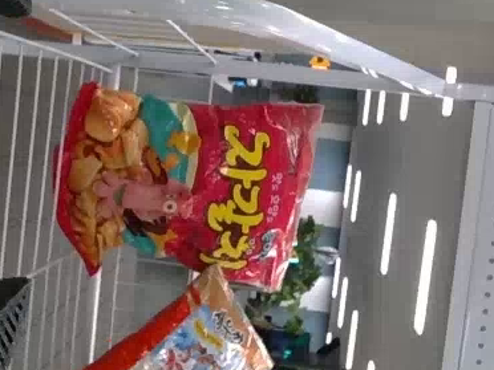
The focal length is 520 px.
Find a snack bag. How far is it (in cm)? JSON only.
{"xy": [199, 185], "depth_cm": 41.2}
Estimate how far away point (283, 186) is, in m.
0.449
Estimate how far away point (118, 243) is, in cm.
44.0
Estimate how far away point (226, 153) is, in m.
0.423
